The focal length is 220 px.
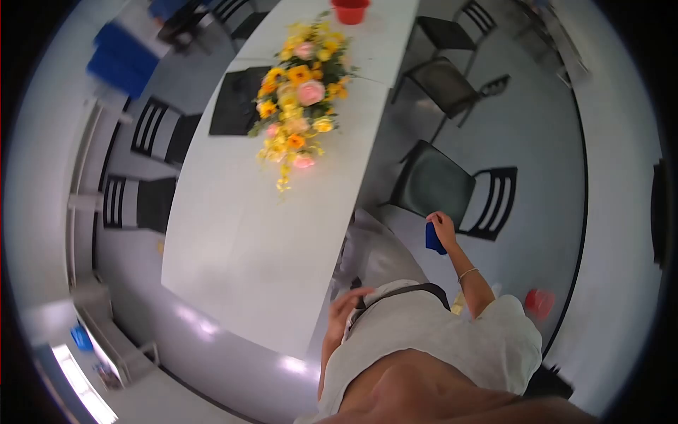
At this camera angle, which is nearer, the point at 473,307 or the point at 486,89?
the point at 473,307

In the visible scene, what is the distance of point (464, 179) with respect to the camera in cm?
101.7

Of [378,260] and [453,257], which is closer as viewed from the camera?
[453,257]

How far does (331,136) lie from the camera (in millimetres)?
734

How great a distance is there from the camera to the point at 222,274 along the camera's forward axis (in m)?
0.837

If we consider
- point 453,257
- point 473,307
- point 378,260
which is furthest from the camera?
point 378,260

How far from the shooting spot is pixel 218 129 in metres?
0.754

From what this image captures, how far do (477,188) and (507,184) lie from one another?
22.0cm

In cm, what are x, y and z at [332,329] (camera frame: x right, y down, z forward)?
(-0.5, 24.0, 41.0)

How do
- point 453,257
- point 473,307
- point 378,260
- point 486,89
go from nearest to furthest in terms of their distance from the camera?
point 473,307 < point 453,257 < point 378,260 < point 486,89

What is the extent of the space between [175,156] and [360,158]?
4.187 ft

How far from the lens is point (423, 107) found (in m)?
1.565

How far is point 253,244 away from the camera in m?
0.787

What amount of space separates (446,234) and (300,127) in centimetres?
53.3

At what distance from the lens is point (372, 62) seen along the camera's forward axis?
0.718 meters

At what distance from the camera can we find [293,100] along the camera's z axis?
592mm

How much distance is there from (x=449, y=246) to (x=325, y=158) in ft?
1.602

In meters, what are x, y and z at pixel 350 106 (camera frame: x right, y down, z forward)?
(0.054, -0.386, 0.717)

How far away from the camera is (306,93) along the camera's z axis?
1.895 feet

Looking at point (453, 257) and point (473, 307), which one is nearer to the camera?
point (473, 307)

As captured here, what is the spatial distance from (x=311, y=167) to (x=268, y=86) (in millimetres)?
337

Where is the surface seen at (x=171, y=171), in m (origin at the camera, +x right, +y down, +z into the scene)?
(-1.144, -0.299, 1.180)

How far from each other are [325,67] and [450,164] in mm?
807
